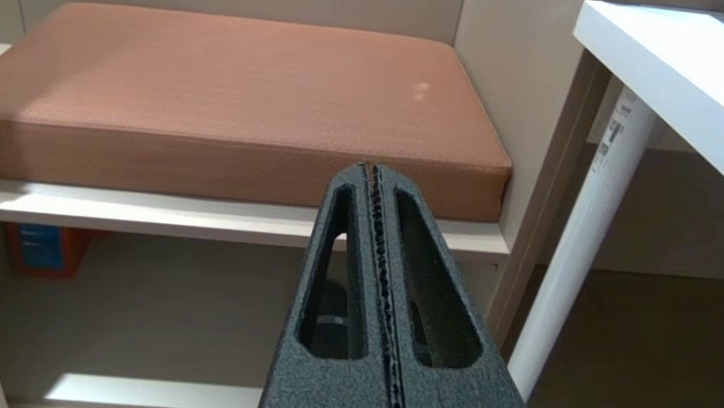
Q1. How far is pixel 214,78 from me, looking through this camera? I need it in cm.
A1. That's 78.4 centimetres.

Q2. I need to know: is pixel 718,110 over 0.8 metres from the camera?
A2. no

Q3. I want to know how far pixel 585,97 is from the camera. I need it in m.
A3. Estimated at 0.604 metres.

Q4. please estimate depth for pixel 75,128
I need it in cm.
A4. About 65.1 centimetres.

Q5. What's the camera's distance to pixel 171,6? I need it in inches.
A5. 39.3 inches.

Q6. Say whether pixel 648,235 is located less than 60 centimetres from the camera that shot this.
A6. no

